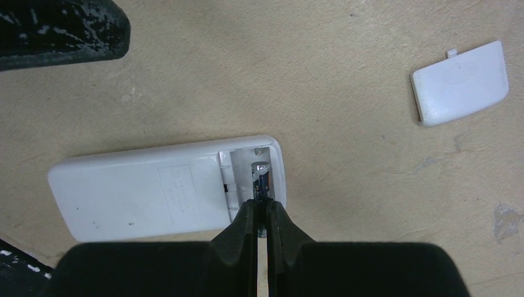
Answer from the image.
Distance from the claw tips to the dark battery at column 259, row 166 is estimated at 1.8 cm.
